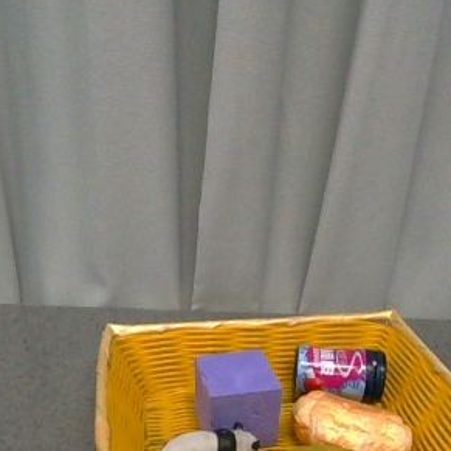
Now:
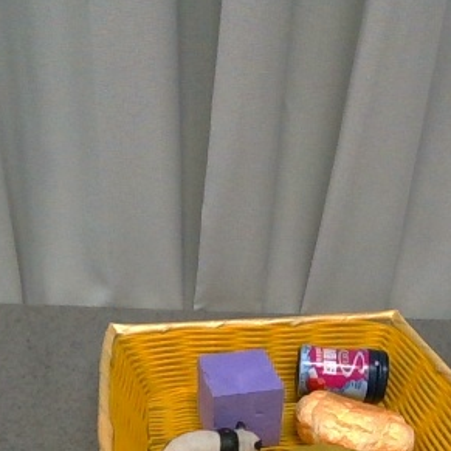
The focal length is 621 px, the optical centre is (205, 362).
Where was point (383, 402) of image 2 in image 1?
[381, 402]
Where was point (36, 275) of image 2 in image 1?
[33, 275]
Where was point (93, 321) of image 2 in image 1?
[91, 322]
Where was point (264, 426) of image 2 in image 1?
[261, 427]
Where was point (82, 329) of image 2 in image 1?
[80, 330]
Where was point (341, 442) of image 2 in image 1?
[339, 442]
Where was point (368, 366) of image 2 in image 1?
[365, 366]
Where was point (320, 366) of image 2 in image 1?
[317, 366]
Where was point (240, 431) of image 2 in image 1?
[238, 432]
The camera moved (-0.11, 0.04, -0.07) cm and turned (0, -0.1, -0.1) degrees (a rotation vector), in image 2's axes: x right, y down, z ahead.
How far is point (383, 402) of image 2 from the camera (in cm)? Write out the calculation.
In image 1: (381, 402)
Lens distortion: small
Corrected for the turn = (381, 402) rotated by (0, 0.1, 0.1) degrees = (382, 402)
Shift in x = 382 - 383 = -1 px, too small to triangulate
Depth by eye ~ 58.1 cm
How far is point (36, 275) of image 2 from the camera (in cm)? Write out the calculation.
In image 1: (33, 275)
Lens distortion: small
Corrected for the turn = (33, 275) rotated by (0, 0.1, 0.1) degrees = (34, 275)
Shift in x = 34 - 36 = -2 px, too small to triangulate
Depth by eye ~ 72.0 cm
